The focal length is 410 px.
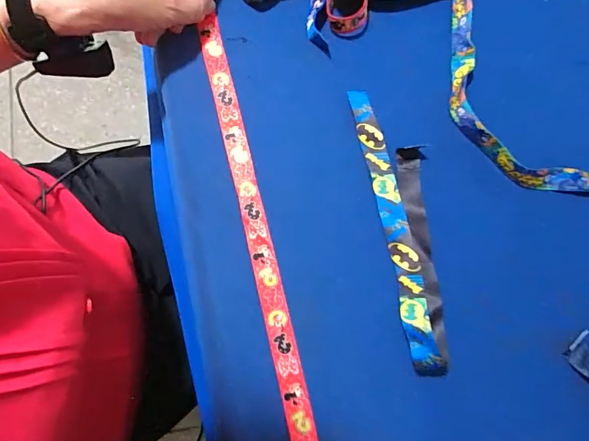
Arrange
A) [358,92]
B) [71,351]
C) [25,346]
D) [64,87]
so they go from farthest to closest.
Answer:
[64,87] → [358,92] → [71,351] → [25,346]

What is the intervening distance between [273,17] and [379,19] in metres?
0.101

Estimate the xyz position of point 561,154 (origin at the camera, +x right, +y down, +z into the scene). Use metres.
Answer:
(0.248, -0.064, 0.412)

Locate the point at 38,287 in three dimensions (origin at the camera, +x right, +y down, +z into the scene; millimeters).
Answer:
(-158, 41, 239)

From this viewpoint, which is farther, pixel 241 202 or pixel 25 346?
pixel 241 202

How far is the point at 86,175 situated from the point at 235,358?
0.259 m

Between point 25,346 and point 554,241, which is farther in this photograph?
point 554,241

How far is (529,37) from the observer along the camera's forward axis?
0.412m

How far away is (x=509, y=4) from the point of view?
41.2 cm

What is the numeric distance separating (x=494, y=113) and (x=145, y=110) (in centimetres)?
96.4

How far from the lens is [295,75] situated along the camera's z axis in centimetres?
38.0

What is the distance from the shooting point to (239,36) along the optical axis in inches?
14.94

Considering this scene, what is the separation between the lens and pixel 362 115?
367 millimetres

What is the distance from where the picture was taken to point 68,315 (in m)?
0.259

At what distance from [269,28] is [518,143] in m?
0.260

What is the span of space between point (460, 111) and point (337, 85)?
108mm

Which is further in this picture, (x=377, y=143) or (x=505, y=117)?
(x=505, y=117)

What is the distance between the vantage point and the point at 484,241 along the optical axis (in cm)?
40.7

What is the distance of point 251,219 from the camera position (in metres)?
0.345

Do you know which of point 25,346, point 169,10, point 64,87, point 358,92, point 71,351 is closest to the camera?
point 25,346

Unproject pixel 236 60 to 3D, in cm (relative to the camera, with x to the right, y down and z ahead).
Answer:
(-5.6, -15.2, 37.7)

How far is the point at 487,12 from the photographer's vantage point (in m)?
0.410

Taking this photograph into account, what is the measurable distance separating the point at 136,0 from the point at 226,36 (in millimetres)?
97
